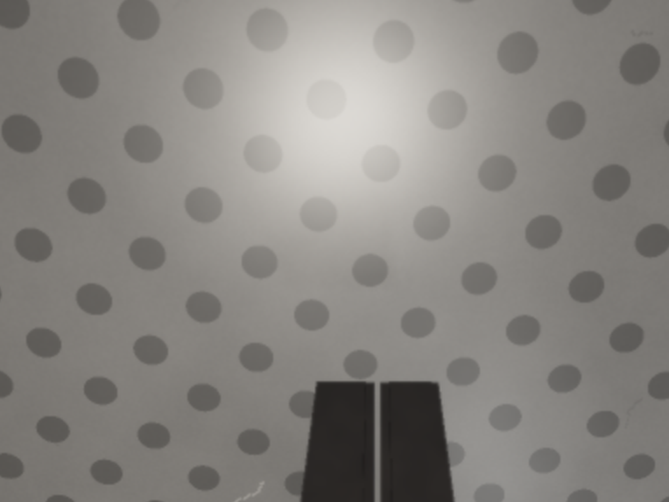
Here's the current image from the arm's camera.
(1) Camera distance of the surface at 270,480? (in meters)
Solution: 0.157 meters
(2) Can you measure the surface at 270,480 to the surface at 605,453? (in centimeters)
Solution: 8.0 centimeters
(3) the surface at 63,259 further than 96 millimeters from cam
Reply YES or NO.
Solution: YES
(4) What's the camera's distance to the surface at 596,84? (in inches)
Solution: 4.7 inches
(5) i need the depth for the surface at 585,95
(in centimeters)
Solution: 12.0 centimeters
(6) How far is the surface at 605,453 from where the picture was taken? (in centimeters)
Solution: 15.2 centimeters
